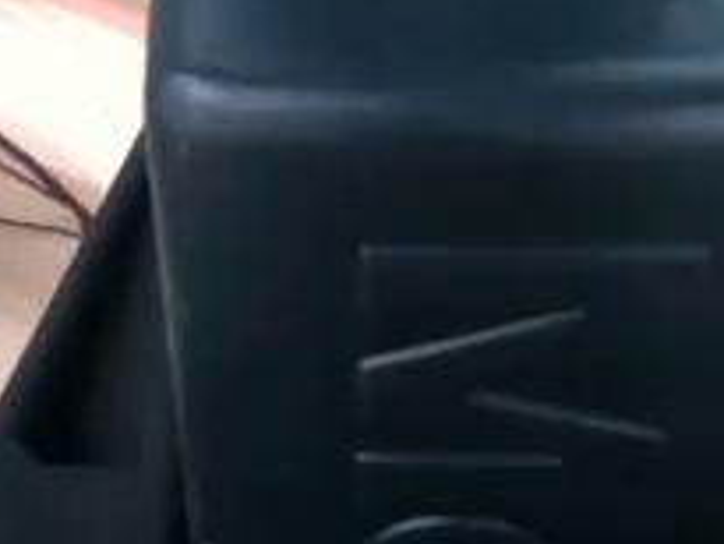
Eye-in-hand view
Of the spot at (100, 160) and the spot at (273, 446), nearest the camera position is the spot at (273, 446).
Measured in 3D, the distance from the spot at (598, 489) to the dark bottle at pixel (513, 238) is 2.0 centimeters.
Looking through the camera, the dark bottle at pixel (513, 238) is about 6.0 centimeters away.
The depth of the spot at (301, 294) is 6.2 centimeters.
